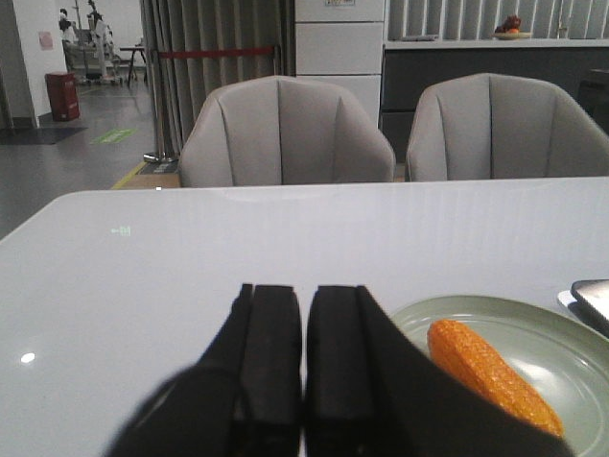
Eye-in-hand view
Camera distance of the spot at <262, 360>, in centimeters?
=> 8.6
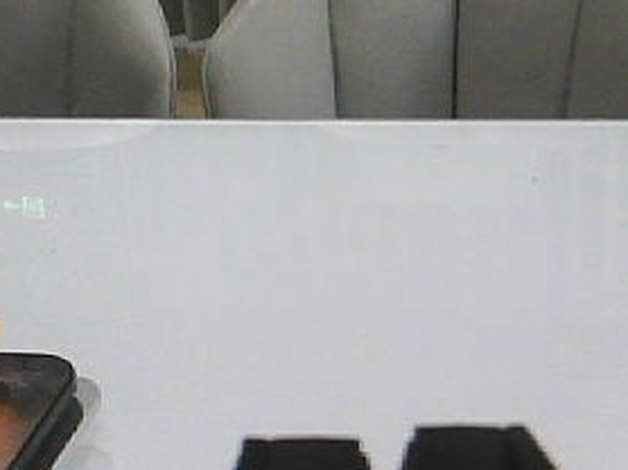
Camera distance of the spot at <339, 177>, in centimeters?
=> 77.3
